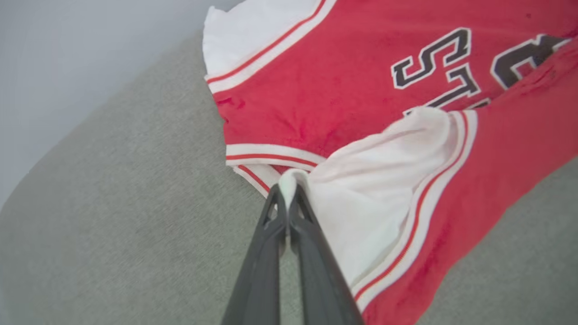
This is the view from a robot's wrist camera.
- How far away does the striped collar located at <267, 153> sit from the point where this was shot?
- The depth is 20.8 centimetres.
- How far does the camera sit from the spot at <373, 20>?
- Estimated at 24.1 centimetres.
- Which one is deeper in the image, the spot at <254, 46> or the spot at <117, 48>?
- the spot at <117, 48>
- Camera distance of the spot at <254, 47>?
- Roughly 25.7 centimetres.
- Can you estimate how far the spot at <160, 120> is from the spot at <76, 191>?
- My estimate is 13.2 centimetres.
